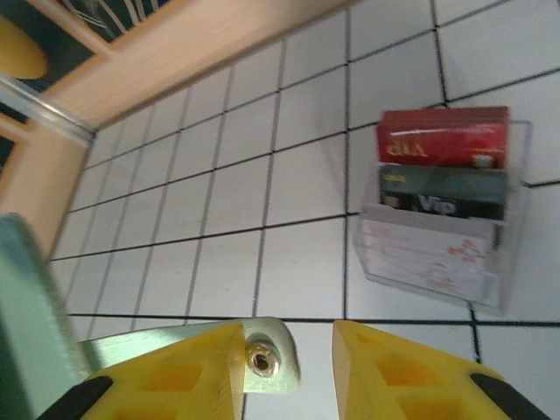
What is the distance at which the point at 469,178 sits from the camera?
230 millimetres

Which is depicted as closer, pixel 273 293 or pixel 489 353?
pixel 489 353

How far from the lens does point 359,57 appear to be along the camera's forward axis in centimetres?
41.0

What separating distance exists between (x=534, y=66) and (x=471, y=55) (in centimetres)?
5.6

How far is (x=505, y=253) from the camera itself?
0.801 feet

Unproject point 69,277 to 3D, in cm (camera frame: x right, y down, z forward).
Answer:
(-36.6, 11.2, 59.7)

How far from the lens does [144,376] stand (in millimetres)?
66

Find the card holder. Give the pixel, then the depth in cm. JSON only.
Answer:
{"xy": [429, 249], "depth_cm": 24.2}

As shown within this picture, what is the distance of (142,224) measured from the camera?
0.533 metres

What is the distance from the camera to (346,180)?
354 mm

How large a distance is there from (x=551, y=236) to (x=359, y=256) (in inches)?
5.57

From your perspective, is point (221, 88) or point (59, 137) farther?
point (59, 137)

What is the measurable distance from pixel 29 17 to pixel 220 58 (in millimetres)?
319

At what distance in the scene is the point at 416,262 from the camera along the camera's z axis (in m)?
0.254

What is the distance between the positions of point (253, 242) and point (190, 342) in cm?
31.5

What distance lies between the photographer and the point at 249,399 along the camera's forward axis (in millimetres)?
320

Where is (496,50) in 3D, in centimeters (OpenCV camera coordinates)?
(20.0, -15.1, 31.6)

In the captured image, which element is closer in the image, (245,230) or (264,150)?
(245,230)
